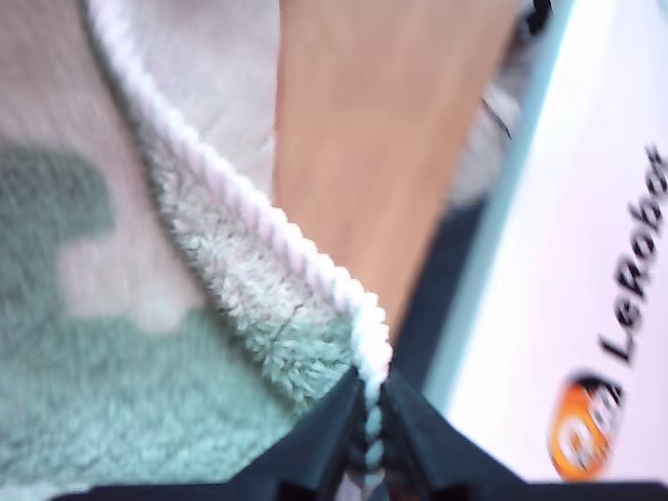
Prompt: Camera distance of the spot at [93, 457]? Use cm. Leave out the unit.
Response: 14.8

Prompt: Am I right that the spot at [280, 157] is closer to the camera than the spot at [351, 492], or not? Reply YES or NO.
Response: NO

Prompt: What's the spatial distance between the towel at [243, 318] and the white LeRobot board at [601, 273]? Use cm. Leave out the unit.
Response: 16.2

Prompt: Tell me how far into the scene the white LeRobot board at [601, 273] sits, measured from the camera. Use cm. Leave out the unit.
Response: 23.0

Prompt: Give me the range from the camera to the towel at [243, 318]. Use cm. Leave out the unit.
Response: 16.2

Prompt: Depth of the spot at [558, 356] from the viewer? Use cm. Leave out the unit.
Response: 21.4

Prompt: If you measured from the camera, how much farther would the spot at [220, 57] be than the spot at [89, 249]? Use cm. Leave out the unit.
Response: 2.4

